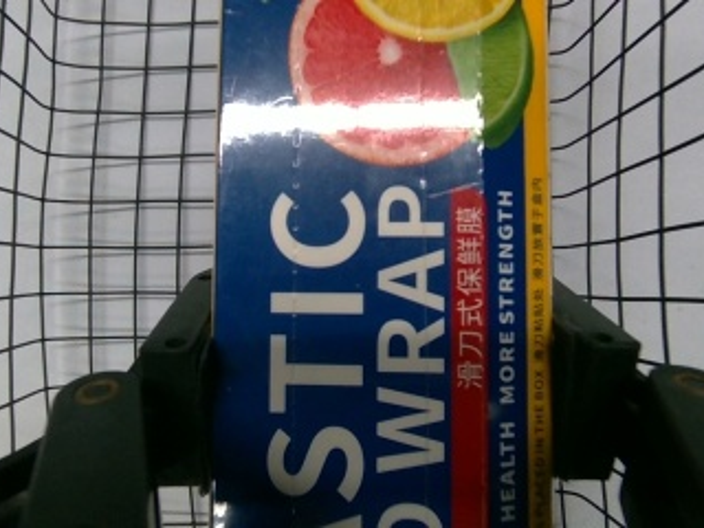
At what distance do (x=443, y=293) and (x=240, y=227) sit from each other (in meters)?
0.031

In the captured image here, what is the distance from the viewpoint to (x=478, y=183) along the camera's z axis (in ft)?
0.229

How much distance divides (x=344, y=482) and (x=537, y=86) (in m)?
0.064

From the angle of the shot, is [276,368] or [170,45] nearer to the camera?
[276,368]

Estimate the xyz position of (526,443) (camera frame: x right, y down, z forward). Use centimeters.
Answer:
(2.5, 2.6, 7.0)

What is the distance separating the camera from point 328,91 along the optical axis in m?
0.070

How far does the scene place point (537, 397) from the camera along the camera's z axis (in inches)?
2.76

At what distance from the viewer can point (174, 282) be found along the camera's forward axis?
0.454 ft

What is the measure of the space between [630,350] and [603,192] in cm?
8.1

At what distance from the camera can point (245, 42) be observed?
2.75 inches

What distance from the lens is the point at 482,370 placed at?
0.069m

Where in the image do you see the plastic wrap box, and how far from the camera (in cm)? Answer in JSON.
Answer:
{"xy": [379, 273], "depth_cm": 6.9}

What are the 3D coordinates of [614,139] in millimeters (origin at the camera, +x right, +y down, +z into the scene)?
(73, -35, 136)

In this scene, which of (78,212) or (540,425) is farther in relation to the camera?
(78,212)

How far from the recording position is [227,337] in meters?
0.070

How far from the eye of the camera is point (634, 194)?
13.6 centimetres
